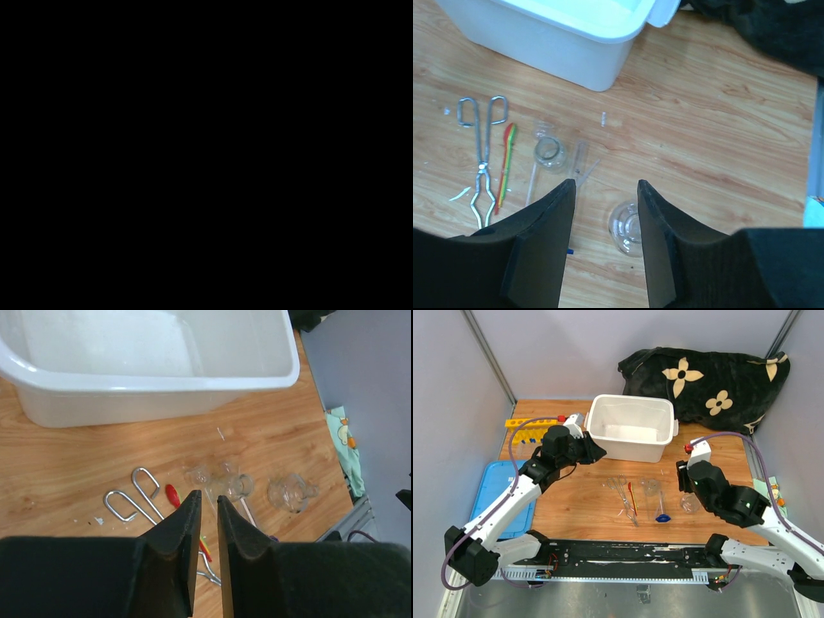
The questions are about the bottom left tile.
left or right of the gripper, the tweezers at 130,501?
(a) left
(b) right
(a)
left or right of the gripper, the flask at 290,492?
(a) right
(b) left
(a)
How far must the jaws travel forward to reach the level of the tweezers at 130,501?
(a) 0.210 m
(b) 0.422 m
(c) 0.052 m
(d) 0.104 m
(d)
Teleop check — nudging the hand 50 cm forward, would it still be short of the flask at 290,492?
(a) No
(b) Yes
(a)
